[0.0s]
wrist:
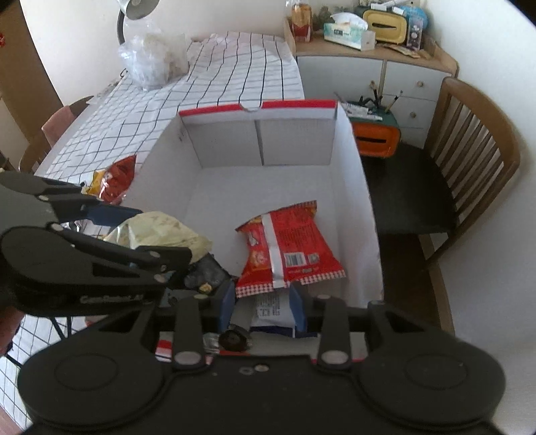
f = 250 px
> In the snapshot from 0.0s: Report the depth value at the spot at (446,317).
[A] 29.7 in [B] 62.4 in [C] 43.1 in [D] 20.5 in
A
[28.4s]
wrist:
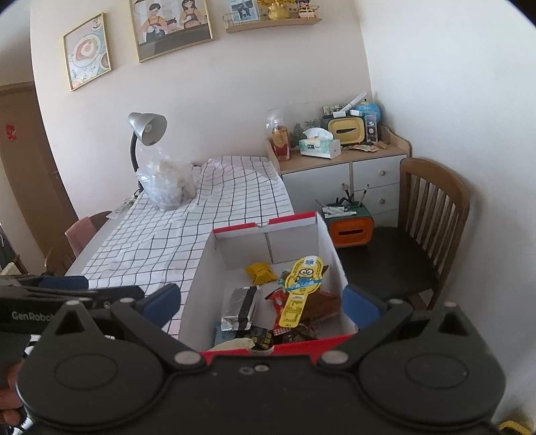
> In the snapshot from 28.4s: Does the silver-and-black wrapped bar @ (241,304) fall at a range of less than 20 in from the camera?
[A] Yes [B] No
A
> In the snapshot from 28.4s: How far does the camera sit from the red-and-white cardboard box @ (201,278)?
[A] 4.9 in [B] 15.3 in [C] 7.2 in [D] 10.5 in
B
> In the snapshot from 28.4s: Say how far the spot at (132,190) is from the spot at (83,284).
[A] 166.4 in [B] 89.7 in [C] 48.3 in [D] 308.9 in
C
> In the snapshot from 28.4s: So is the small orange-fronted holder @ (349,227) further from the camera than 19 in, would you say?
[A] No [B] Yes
B
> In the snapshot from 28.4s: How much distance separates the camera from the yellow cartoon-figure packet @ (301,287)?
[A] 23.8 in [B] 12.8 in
B
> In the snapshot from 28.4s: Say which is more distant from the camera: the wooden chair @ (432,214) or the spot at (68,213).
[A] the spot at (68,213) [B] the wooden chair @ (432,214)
A
